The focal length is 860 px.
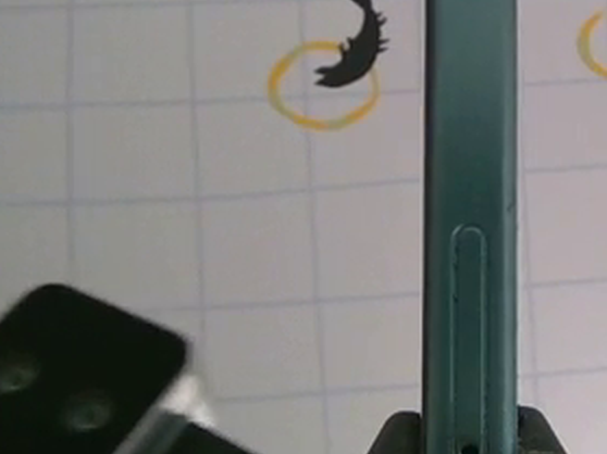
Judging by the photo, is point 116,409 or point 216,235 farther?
point 216,235

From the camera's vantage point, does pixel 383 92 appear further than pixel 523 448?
Yes

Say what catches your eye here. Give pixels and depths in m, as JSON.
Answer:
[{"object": "teal phone", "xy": [468, 72], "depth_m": 0.070}]

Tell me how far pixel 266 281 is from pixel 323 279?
0.040m

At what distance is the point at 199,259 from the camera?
62.8 centimetres

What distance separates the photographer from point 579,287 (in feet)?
2.044

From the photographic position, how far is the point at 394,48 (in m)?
0.633

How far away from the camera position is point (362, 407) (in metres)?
0.621

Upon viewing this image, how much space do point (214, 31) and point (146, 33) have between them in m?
0.048

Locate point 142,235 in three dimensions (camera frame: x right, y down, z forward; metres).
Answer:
(-0.110, 0.005, 0.629)

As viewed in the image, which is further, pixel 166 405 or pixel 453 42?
pixel 166 405

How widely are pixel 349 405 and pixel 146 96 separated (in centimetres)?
26.4

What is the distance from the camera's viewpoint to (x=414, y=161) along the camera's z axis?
629mm

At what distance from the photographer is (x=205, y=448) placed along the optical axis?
169 millimetres

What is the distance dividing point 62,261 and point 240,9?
0.218 meters

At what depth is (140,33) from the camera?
635 millimetres

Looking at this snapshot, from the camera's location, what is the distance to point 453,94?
7.0cm

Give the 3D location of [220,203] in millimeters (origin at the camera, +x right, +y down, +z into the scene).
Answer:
(-57, -18, 629)
